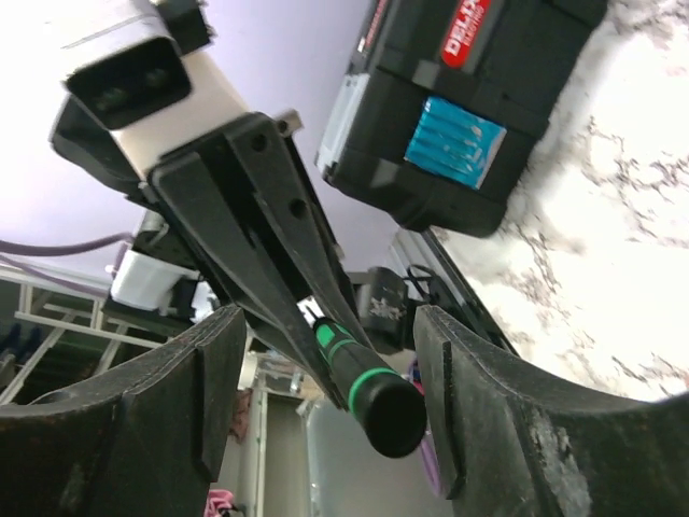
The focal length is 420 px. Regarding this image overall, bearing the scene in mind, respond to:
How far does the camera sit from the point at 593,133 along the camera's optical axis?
0.396 meters

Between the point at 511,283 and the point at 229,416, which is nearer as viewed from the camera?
the point at 229,416

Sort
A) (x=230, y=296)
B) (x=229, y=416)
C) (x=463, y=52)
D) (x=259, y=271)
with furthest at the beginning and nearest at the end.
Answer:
1. (x=463, y=52)
2. (x=230, y=296)
3. (x=259, y=271)
4. (x=229, y=416)

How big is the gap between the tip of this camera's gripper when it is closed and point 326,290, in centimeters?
3.1

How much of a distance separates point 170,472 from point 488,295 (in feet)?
1.447

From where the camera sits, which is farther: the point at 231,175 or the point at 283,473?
the point at 283,473

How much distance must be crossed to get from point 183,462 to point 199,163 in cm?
11.9

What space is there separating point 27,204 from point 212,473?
28.94 inches

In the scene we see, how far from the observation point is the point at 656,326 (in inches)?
11.49

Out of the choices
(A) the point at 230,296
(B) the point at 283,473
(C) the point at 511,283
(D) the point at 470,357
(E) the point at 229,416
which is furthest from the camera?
(B) the point at 283,473

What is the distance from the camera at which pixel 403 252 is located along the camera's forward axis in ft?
2.413

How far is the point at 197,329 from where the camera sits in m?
0.117

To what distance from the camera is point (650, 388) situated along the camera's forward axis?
0.285 meters

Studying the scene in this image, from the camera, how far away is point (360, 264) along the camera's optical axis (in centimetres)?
80.9

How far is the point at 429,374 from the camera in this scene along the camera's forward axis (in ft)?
0.442

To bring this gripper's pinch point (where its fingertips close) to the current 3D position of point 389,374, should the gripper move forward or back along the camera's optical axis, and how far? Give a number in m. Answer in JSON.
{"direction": "back", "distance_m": 0.037}

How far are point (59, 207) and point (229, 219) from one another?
0.639m

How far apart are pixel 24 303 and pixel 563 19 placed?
337.0cm

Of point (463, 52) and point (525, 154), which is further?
point (525, 154)

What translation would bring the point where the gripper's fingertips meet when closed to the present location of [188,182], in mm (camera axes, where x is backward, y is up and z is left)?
(-24, 52, 59)

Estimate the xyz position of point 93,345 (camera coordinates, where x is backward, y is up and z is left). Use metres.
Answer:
(-2.885, -0.581, 1.753)

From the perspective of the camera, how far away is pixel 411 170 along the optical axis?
0.428 metres

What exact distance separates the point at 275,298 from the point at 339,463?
0.664 meters

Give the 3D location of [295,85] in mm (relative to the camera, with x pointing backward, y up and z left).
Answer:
(-647, 269, 80)

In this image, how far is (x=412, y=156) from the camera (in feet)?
1.403

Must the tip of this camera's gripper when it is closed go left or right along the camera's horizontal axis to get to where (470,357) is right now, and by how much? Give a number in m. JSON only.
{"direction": "right", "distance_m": 0.034}

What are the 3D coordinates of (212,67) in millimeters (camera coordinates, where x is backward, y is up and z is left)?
(-184, 85, 59)
